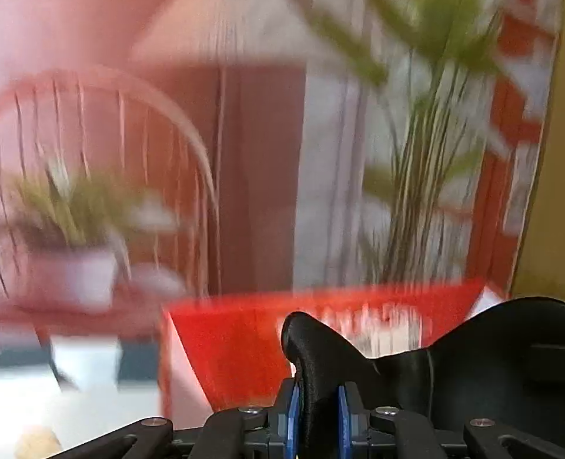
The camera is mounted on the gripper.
- Compute the depth of the spot at pixel [54, 427] in camera coordinates. Use centimetres.
- 33.7 cm from the camera.
- How far is the red open box at [230, 348] from me, looking through this camera? Use centimetres.
- It's about 34.1 cm away.
- Is the spot at pixel [401, 285] more in the foreground than the spot at pixel [57, 20]?
- no
